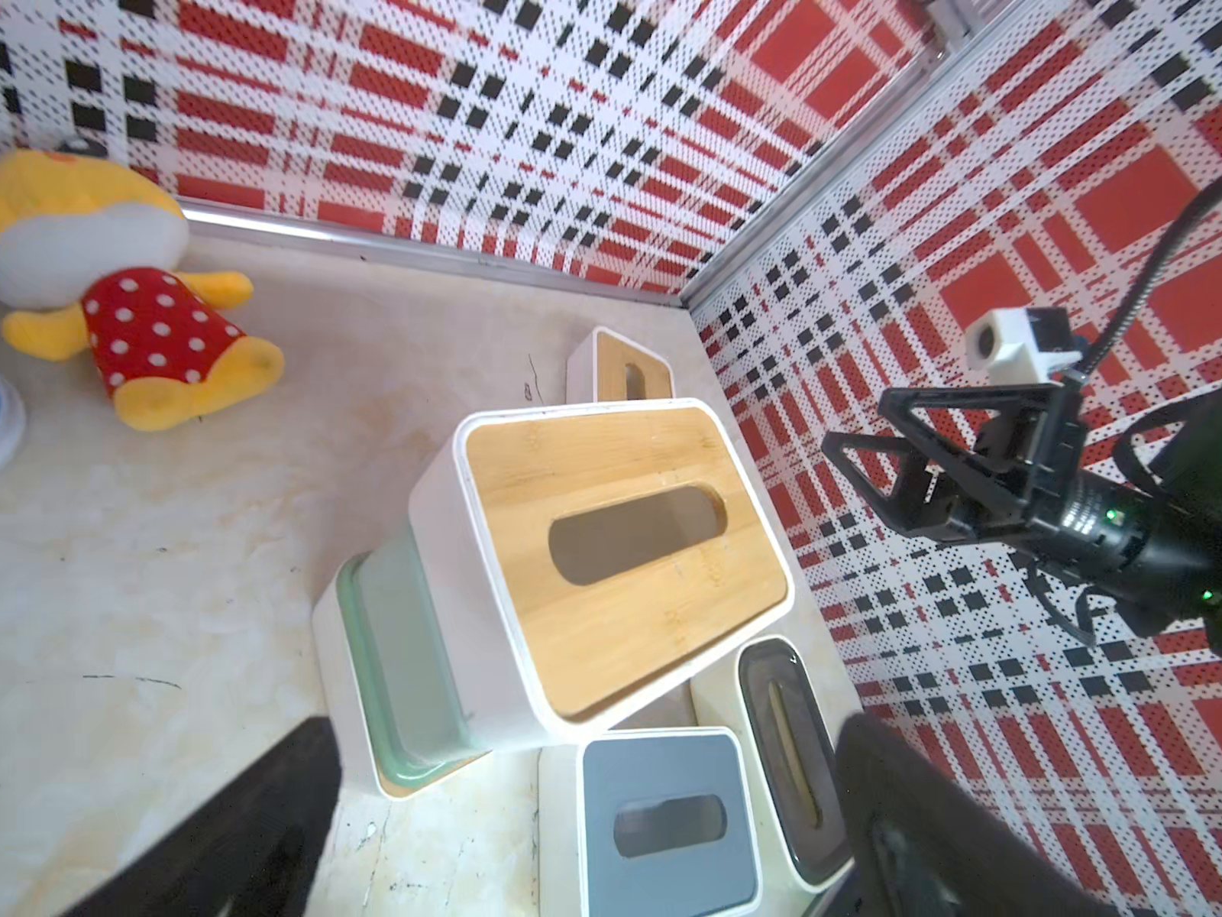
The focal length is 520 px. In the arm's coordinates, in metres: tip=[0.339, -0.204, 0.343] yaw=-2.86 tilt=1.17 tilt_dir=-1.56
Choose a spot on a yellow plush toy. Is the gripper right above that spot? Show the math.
Yellow plush toy: pixel (72, 231)
Going straight down, the gripper lands at: (300, 814)
Error right in the image ≈ -0.227 m
Error up in the image ≈ 0.276 m
Image right, in the arm's axes = (cos(yaw), sin(yaw)) = (cos(-2.86), sin(-2.86)) = (-0.961, -0.278)
Image up, in the arm's axes = (-sin(yaw), cos(yaw)) = (0.278, -0.961)
Move = error right × image right + error up × image up = -0.227 × (-0.961, -0.278) + 0.276 × (0.278, -0.961) = (0.295, -0.202) m
Target = tip + move = (0.339, -0.204) + (0.295, -0.202) = (0.634, -0.406) m
Length of the move = √(0.295² + (-0.202)²) = 0.358 m
Lined up (within 0.02 m)? 0.358 ≥ 0.02, so no
